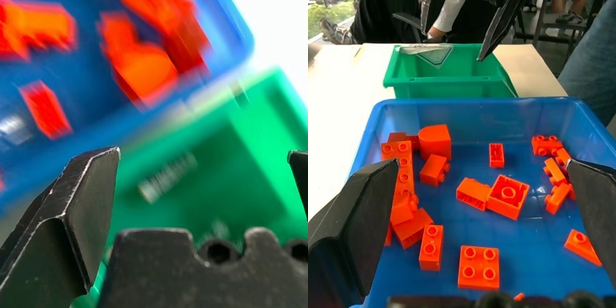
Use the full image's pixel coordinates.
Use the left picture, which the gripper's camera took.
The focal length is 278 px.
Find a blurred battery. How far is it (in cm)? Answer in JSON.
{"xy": [166, 178], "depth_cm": 18.6}
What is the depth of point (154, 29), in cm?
20.1
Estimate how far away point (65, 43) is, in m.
0.191
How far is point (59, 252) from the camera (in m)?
0.060
